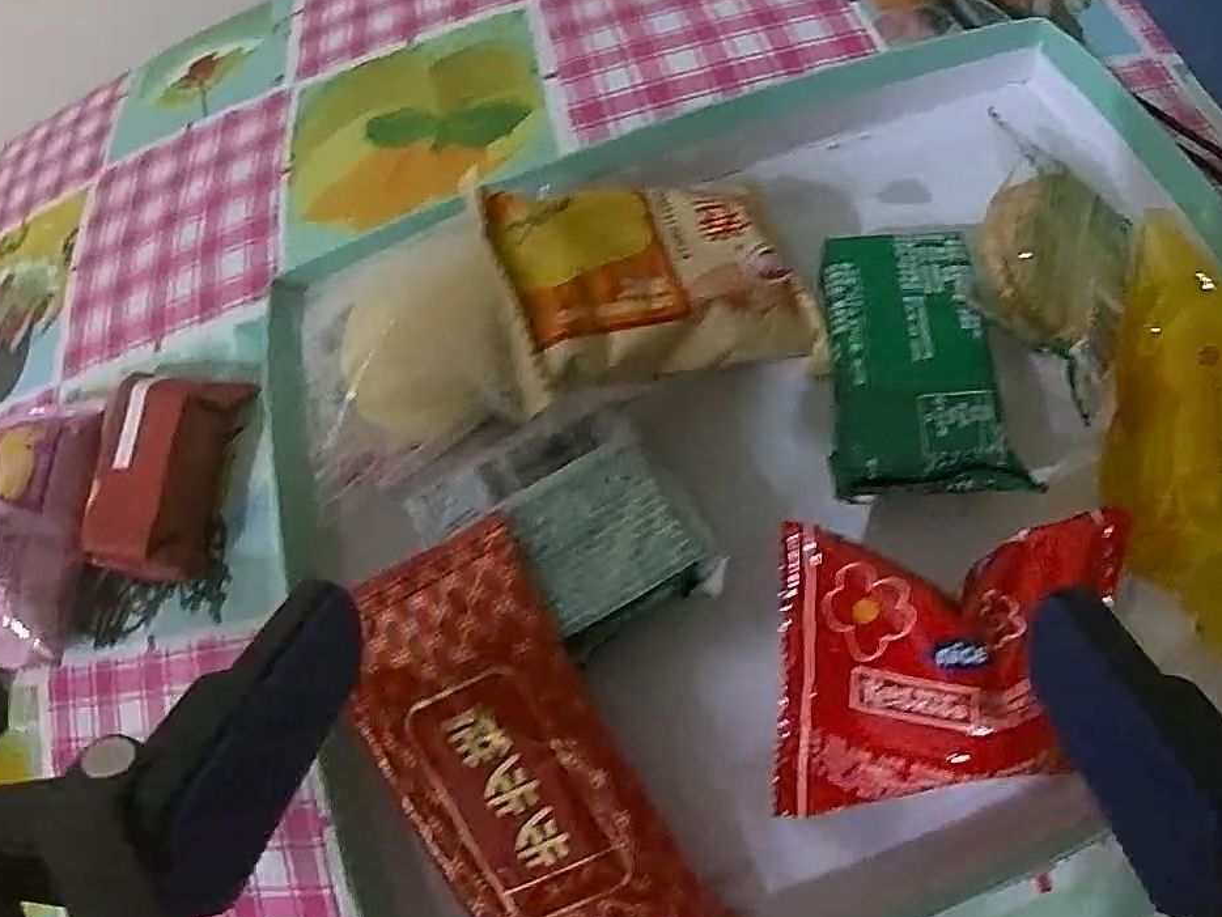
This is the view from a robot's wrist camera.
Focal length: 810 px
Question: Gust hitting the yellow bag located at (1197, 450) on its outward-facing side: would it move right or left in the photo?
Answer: Left

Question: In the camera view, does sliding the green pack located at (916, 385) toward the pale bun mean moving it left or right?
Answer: Left

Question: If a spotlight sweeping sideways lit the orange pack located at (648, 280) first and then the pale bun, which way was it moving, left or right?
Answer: Left

